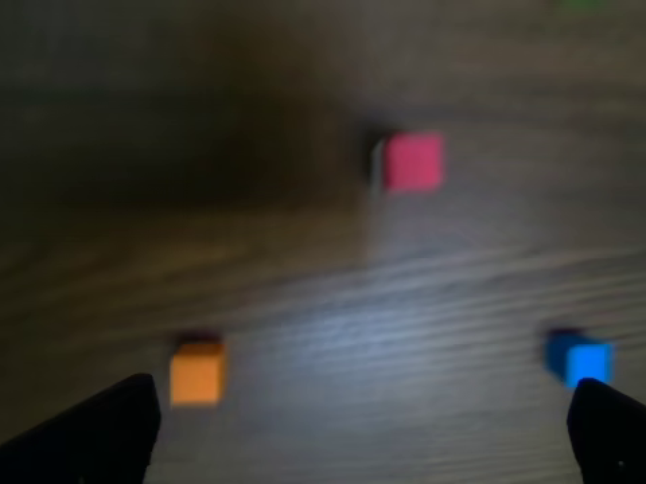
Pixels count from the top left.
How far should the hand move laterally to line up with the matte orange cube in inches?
left by 3.8
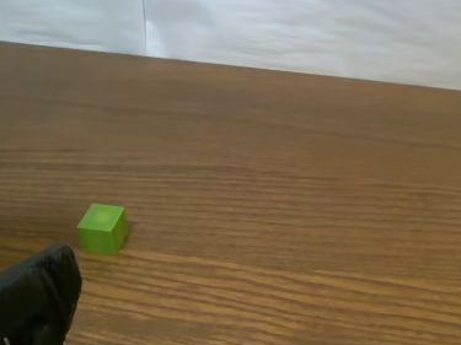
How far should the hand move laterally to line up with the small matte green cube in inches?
left by 5.4
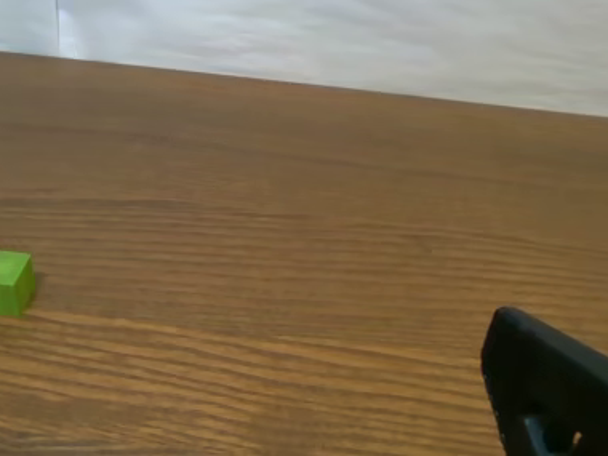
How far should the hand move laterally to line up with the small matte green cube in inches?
left by 5.4
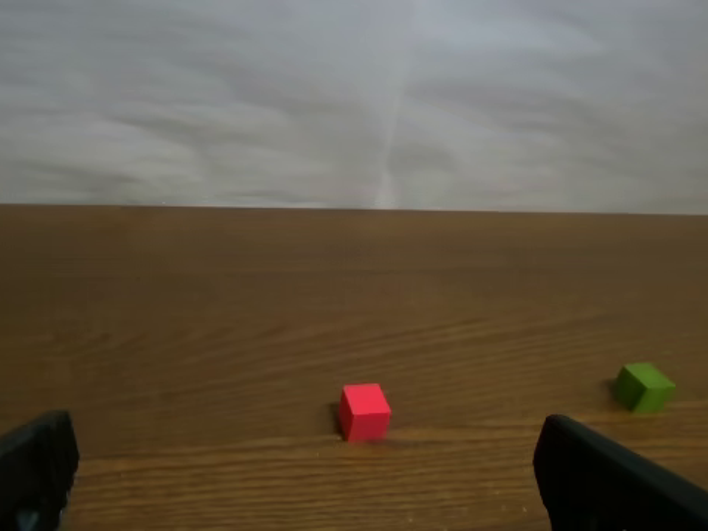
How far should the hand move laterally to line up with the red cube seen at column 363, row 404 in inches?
right by 1.4
